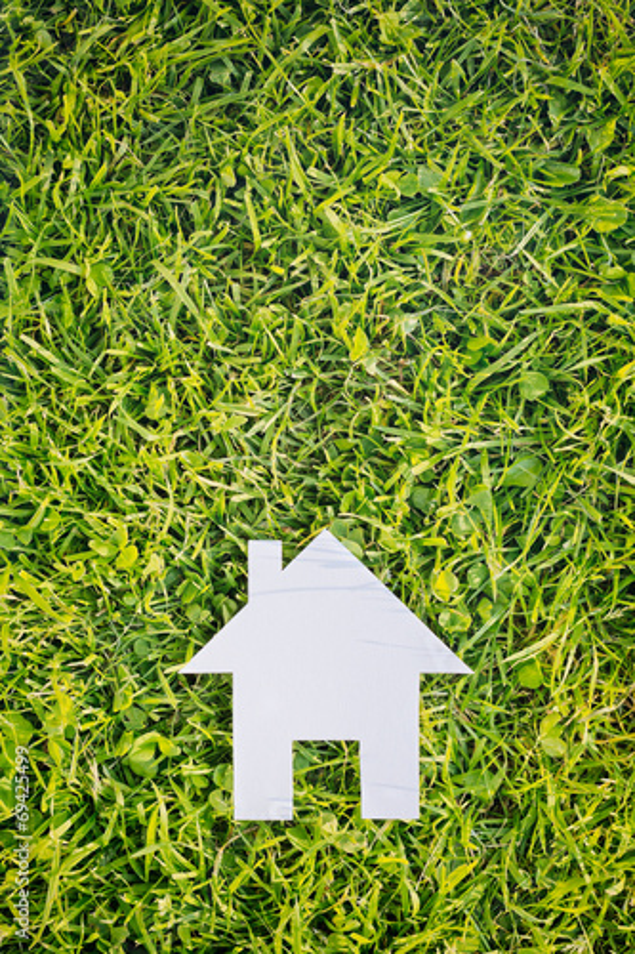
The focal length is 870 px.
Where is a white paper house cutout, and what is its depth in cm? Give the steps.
Pixel: (323, 676)
Opposite edges: (300, 554), (365, 817)
Size in the image = √((365 − 300)² + (817 − 554)²) = 271 px
True size ≈ 10.6 cm
Distance from the camera = focal length × true size ÷ size in the image = 870 × 10.6 ÷ 271 = 34.0 cm
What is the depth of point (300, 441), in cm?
35.0
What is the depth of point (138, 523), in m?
0.35
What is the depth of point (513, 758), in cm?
34.6
